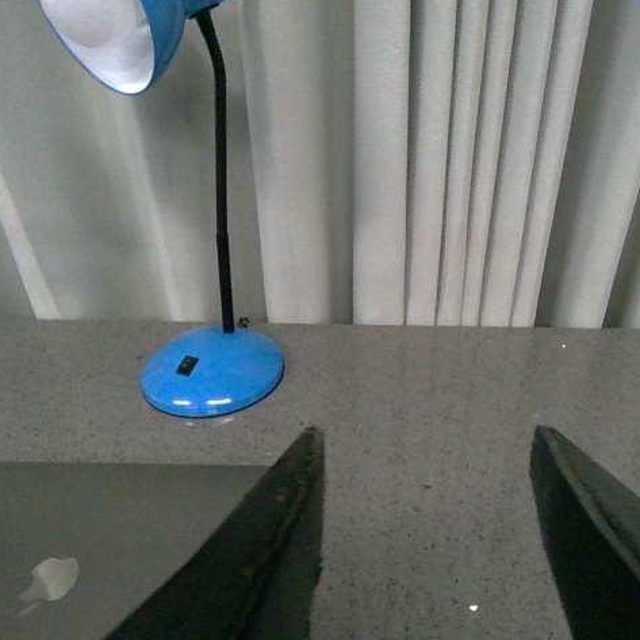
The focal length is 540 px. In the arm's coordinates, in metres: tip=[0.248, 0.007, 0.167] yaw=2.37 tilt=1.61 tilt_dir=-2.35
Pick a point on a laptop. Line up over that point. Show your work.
Laptop: pixel (56, 551)
Where the gripper would land: below the picture
Gap right in the picture ≈ -0.225 m
Gap up in the picture ≈ 0.166 m
Picture right, in the arm's axes = (cos(yaw), sin(yaw)) = (cos(2.37), sin(2.37)) = (-0.717, 0.697)
Picture up, in the arm's axes = (-sin(yaw), cos(yaw)) = (-0.697, -0.717)
Move = gap right × picture right + gap up × picture up = -0.225 × (-0.717, 0.697) + 0.166 × (-0.697, -0.717) = (0.046, -0.276) m
New position = tip + move = (0.248, 0.007) + (0.046, -0.276) = (0.294, -0.269) m
Length of the move = √(0.046² + (-0.276)²) = 0.280 m
Lined up already (within 0.02 m)? 0.280 ≥ 0.02, so no
